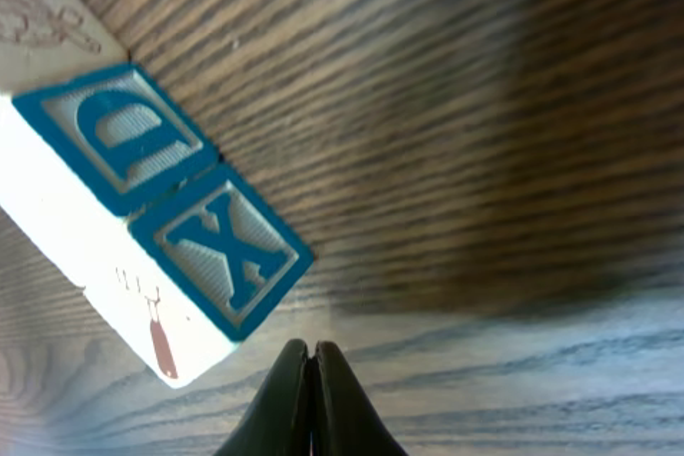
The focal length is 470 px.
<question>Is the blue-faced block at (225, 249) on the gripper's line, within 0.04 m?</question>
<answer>Yes.</answer>
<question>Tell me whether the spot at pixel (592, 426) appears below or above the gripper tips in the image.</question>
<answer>Below.</answer>
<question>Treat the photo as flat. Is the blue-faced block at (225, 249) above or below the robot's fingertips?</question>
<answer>Above.</answer>
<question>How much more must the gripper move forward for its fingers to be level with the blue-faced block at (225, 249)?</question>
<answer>0.6 cm.</answer>
